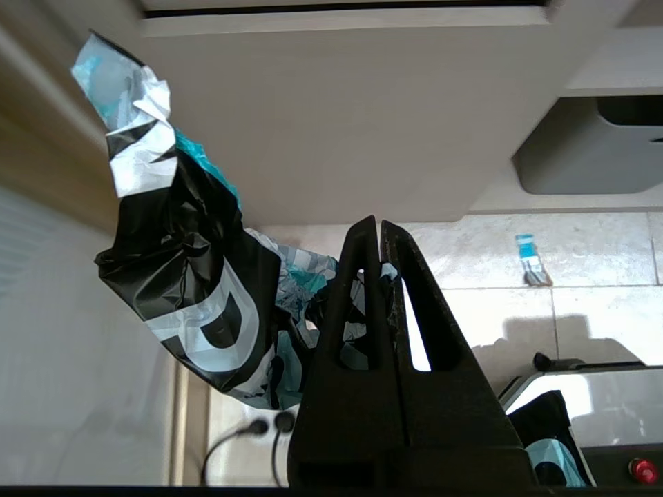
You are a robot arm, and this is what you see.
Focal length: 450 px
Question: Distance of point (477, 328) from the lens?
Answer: The estimated depth of point (477, 328) from the camera is 83.5 centimetres.

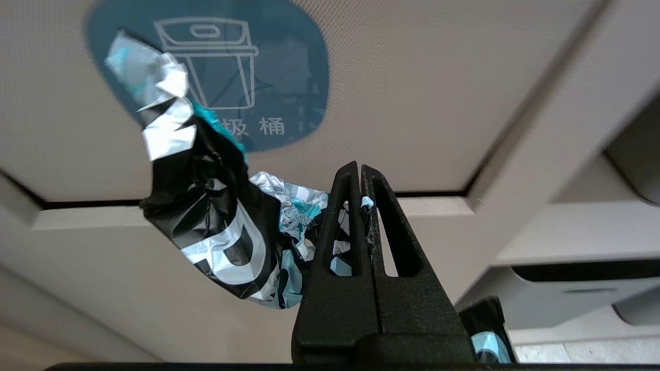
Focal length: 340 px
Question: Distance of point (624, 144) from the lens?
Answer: The estimated depth of point (624, 144) from the camera is 39.6 centimetres.

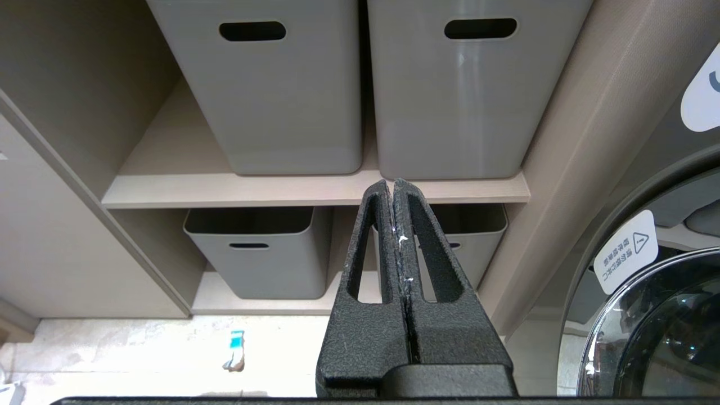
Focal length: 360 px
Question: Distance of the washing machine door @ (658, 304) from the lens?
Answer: The estimated depth of the washing machine door @ (658, 304) from the camera is 32.9 centimetres.

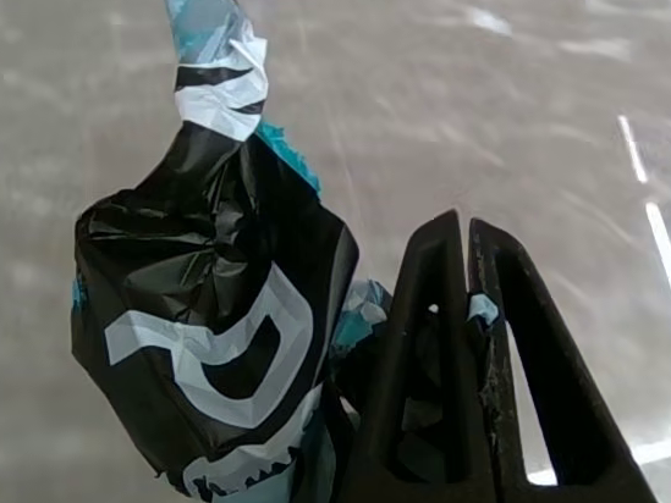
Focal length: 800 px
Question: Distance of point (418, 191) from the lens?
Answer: The estimated depth of point (418, 191) from the camera is 25.7 centimetres.

